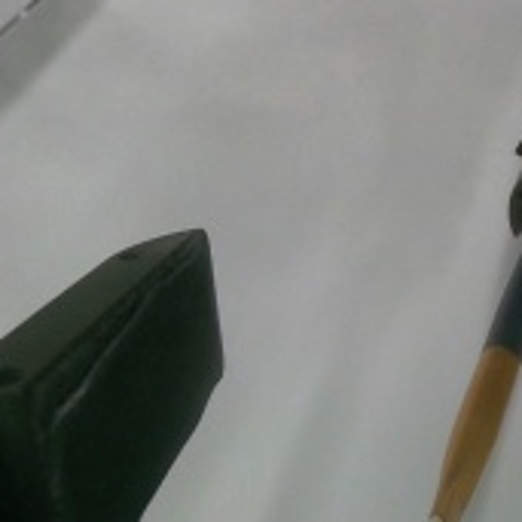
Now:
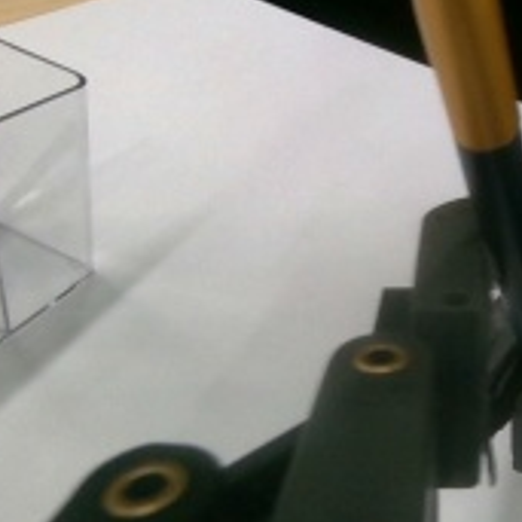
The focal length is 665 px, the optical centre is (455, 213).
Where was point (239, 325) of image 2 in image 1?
[231, 41]
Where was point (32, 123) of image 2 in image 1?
out of view
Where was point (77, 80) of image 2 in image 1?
out of view
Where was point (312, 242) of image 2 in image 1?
out of view
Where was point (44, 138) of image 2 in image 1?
out of view
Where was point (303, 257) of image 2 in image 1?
out of view
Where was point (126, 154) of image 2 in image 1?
out of view
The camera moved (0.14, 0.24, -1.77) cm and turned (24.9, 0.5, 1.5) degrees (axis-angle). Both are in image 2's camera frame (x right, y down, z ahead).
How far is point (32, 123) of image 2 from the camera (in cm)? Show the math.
Same point in image 1: out of view, so can't triangulate
Depth ≈ 19.8 cm
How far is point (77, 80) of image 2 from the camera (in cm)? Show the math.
Same point in image 1: out of view, so can't triangulate
Depth ≈ 21.4 cm
